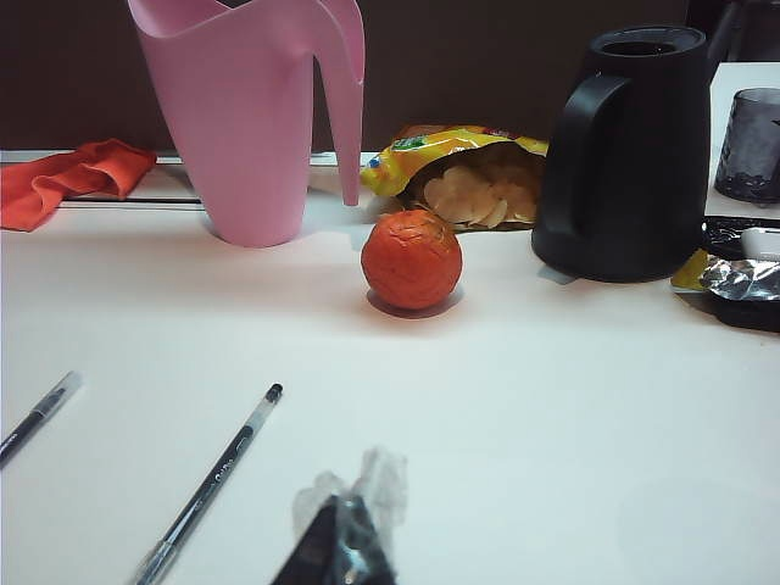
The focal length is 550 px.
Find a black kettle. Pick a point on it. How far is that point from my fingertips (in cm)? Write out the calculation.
Where the fingertips would meet: at (345, 506), depth: about 9.6 cm
Black kettle: at (628, 152), depth: about 39.5 cm
Ahead = object depth - fingertip depth = 39.5 - 9.6 = 29.9 cm
Right of the fingertips: about 17.3 cm
Down from the fingertips: about -13.5 cm
Total distance = sqrt(ahead^2 + right^2 + down^2) = sqrt(29.9^2 + 17.3^2 + (-13.5)^2) = 37.1 cm
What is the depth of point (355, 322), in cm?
40.5
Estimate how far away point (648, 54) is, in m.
0.40
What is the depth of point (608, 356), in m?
0.36
